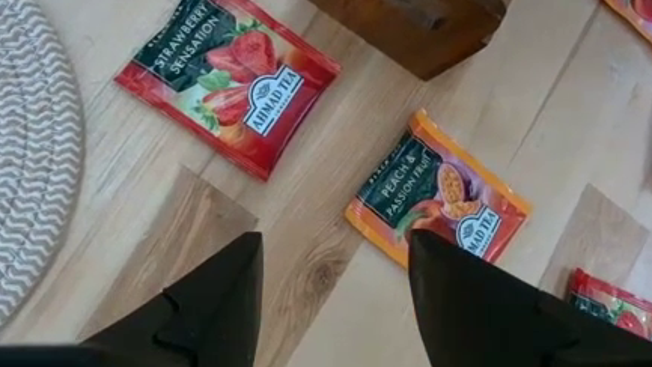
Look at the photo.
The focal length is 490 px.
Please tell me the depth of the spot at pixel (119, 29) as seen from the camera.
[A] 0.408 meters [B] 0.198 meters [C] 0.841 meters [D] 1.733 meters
B
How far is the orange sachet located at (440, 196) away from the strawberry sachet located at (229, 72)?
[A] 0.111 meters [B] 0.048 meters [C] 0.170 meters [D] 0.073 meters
A
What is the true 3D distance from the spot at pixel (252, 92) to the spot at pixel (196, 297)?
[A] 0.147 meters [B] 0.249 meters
A
